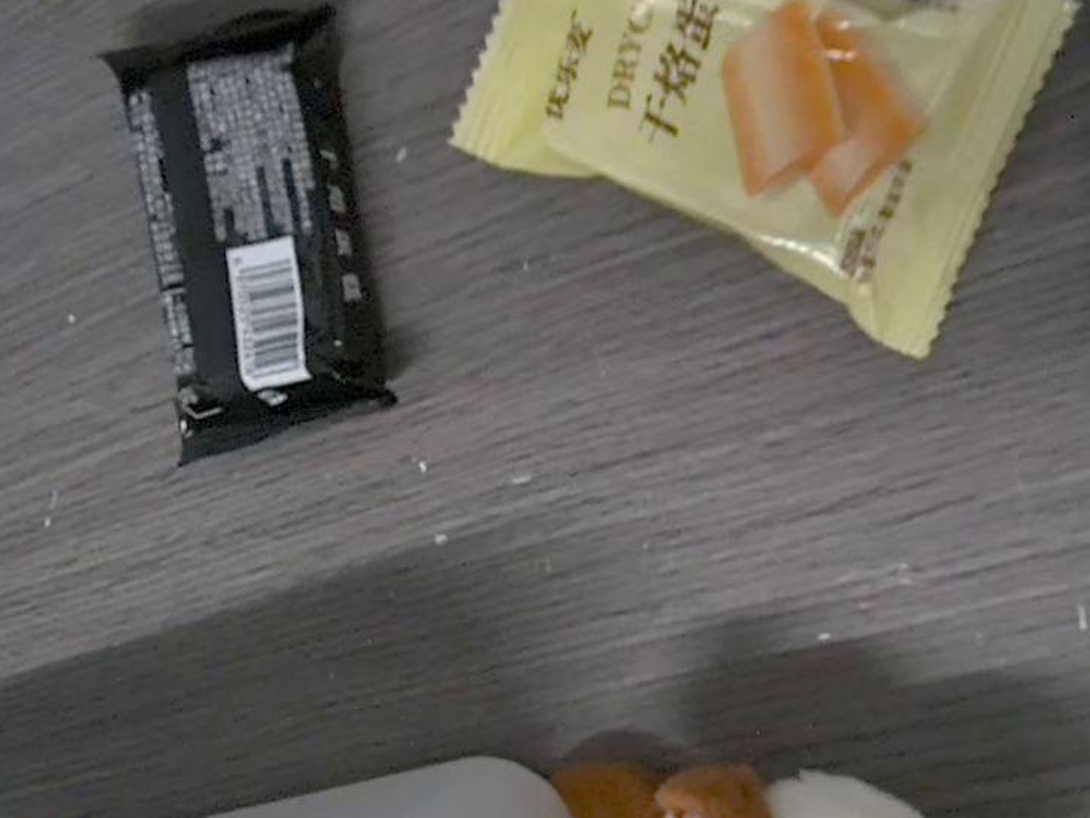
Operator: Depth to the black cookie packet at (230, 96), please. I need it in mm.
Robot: Its depth is about 195 millimetres.
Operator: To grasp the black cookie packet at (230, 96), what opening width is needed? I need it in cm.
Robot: Around 4.3 centimetres across.
